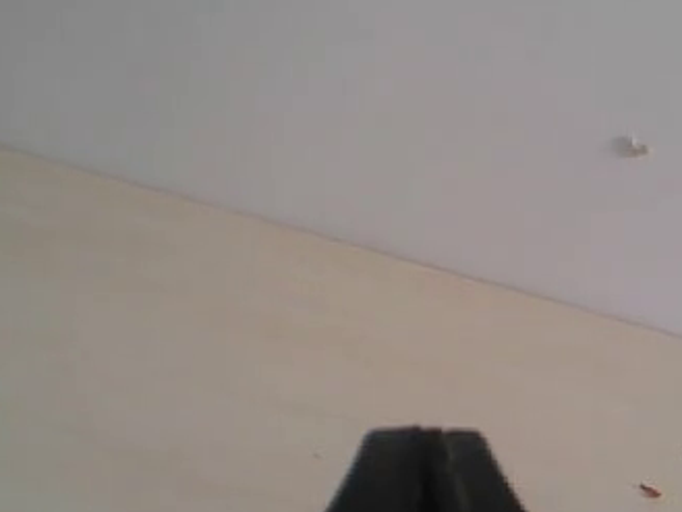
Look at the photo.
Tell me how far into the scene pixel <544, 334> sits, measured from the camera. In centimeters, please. about 65.7 cm
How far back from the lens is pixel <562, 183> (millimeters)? about 667 mm
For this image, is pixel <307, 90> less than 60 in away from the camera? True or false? true
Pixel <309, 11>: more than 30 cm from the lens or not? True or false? true
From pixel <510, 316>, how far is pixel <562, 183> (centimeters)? about 9.5 cm
